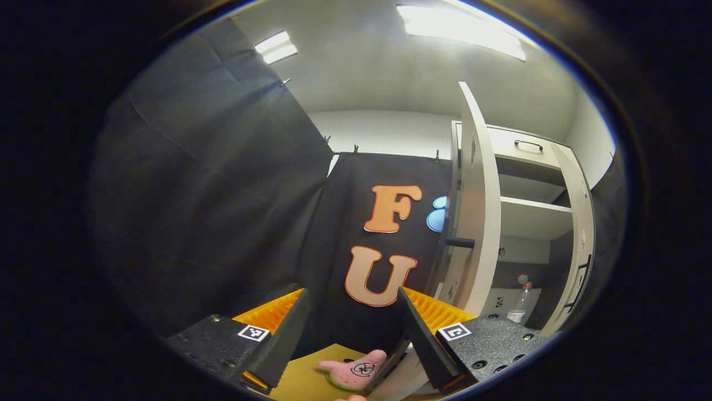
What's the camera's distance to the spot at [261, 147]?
The depth is 62.0 cm.
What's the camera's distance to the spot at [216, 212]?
The depth is 45.9 cm.
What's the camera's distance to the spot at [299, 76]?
The depth is 145.3 cm.
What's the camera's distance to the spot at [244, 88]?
The depth is 44.5 cm.
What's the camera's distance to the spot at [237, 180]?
The depth is 53.3 cm.
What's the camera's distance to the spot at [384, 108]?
The depth is 172.2 cm.
